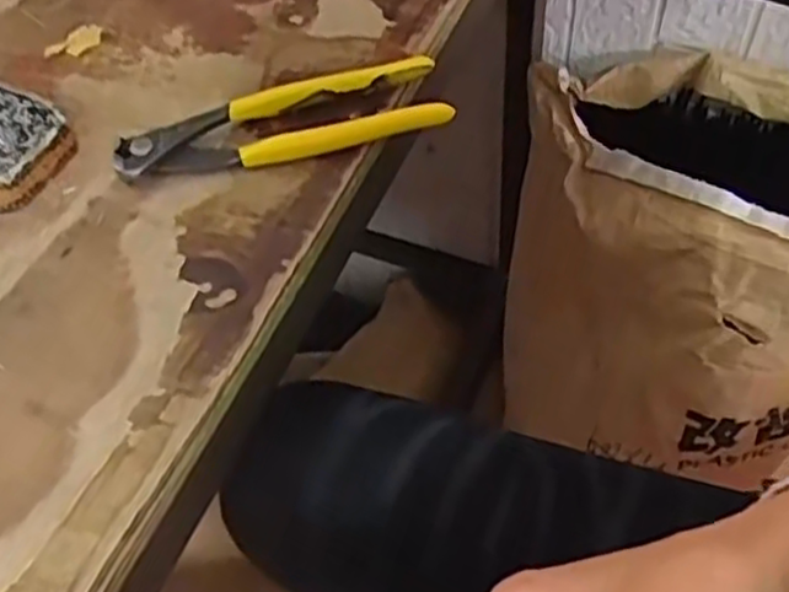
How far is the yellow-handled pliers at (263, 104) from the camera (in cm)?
43.4
